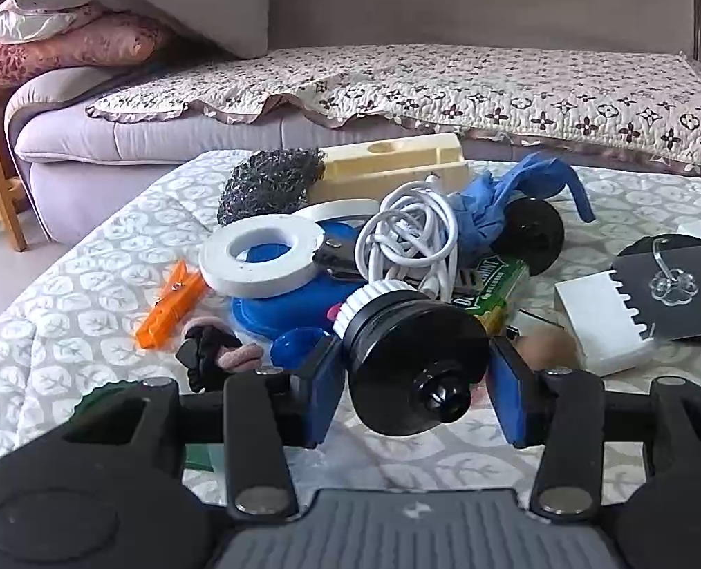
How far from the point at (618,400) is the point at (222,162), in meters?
0.331
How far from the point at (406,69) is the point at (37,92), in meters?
0.680
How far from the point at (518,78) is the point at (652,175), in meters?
0.468
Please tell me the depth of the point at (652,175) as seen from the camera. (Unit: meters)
0.282
